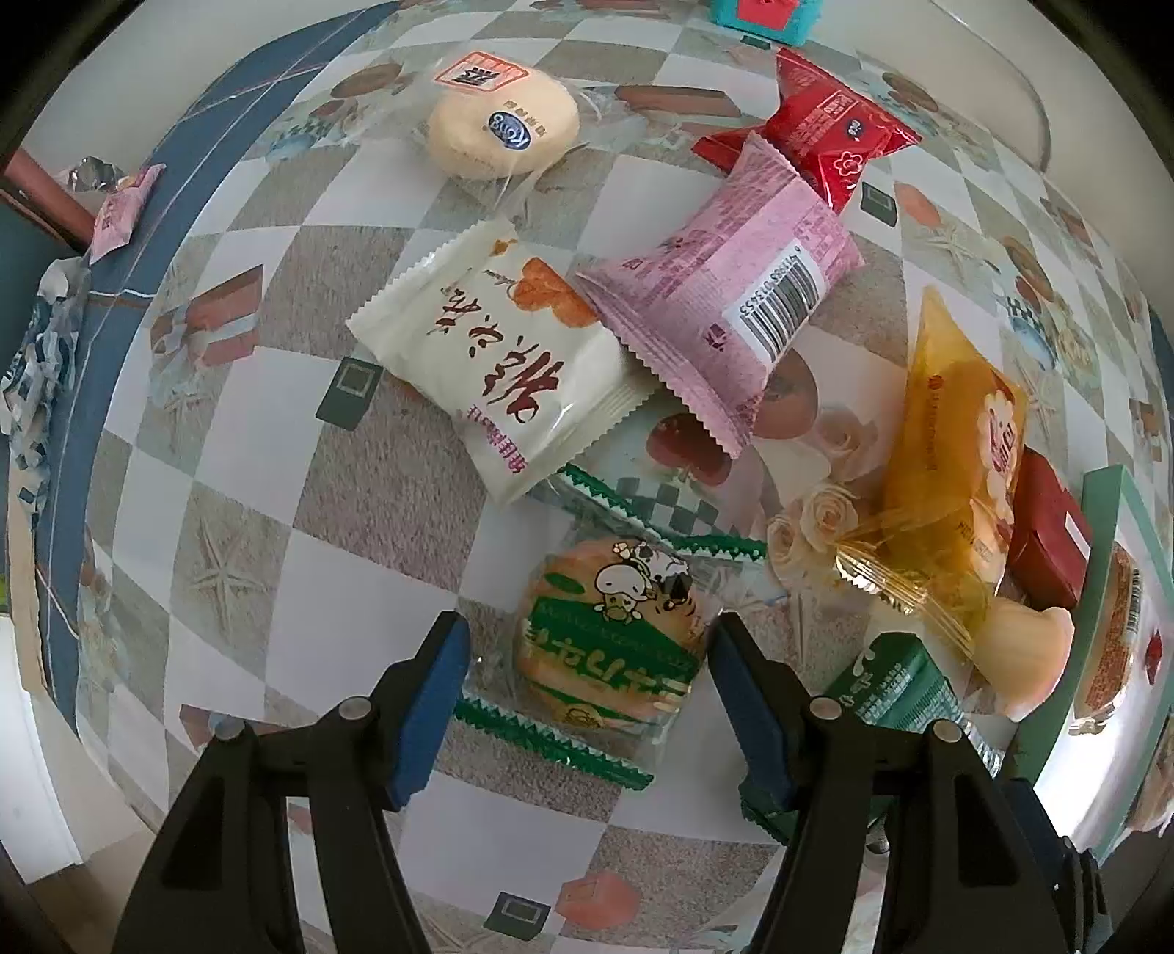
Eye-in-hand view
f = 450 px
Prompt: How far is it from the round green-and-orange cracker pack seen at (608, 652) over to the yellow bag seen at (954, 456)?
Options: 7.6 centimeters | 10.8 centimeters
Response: 10.8 centimeters

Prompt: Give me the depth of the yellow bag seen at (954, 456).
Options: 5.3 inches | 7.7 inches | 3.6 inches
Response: 3.6 inches

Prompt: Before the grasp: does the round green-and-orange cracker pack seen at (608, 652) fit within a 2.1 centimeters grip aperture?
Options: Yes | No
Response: No

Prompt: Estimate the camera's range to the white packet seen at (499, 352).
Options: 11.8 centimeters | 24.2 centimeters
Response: 11.8 centimeters

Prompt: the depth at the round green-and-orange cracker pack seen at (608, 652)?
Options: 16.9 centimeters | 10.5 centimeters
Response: 10.5 centimeters

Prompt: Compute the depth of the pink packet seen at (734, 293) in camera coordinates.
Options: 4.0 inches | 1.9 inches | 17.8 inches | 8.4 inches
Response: 4.0 inches

